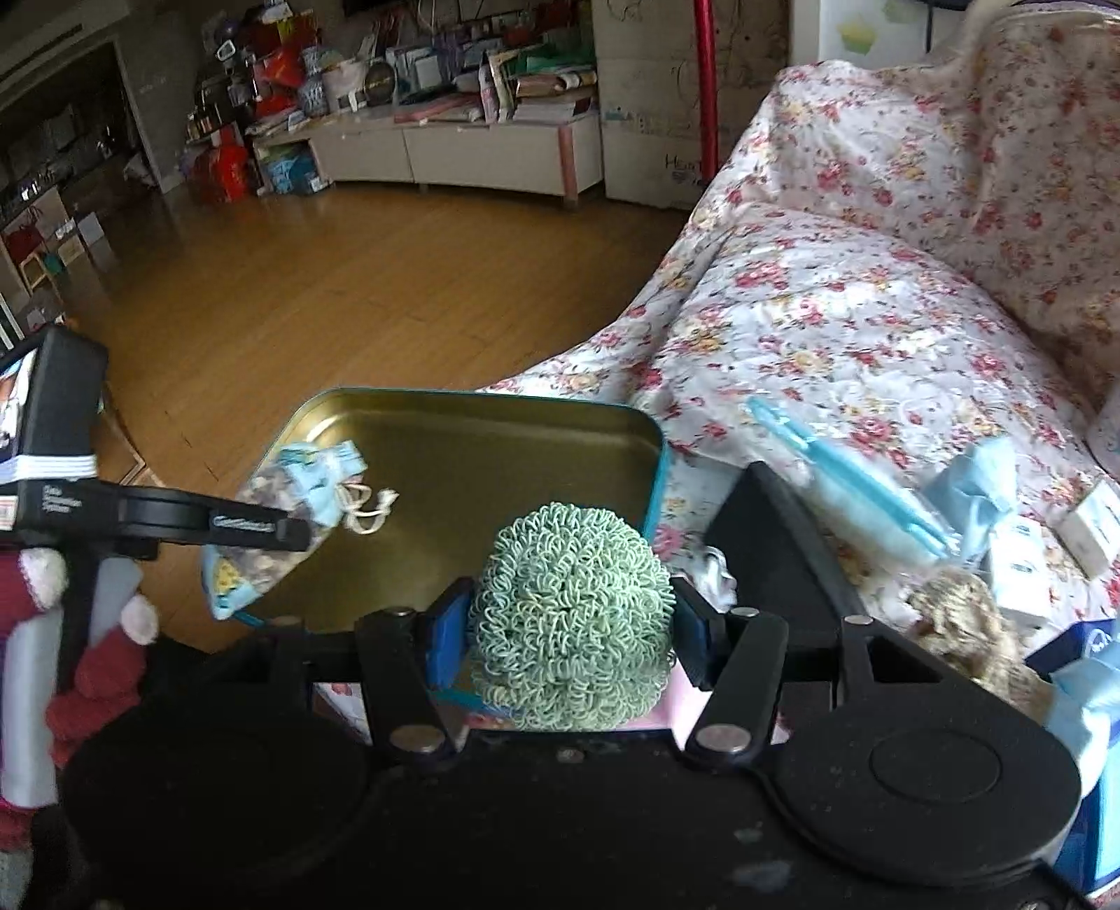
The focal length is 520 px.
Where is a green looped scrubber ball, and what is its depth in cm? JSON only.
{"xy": [571, 617], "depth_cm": 11.1}
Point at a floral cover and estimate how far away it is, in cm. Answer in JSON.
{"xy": [876, 316], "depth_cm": 44.0}
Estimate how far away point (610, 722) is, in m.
0.11
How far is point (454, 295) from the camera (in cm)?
132.1
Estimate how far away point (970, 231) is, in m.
0.50
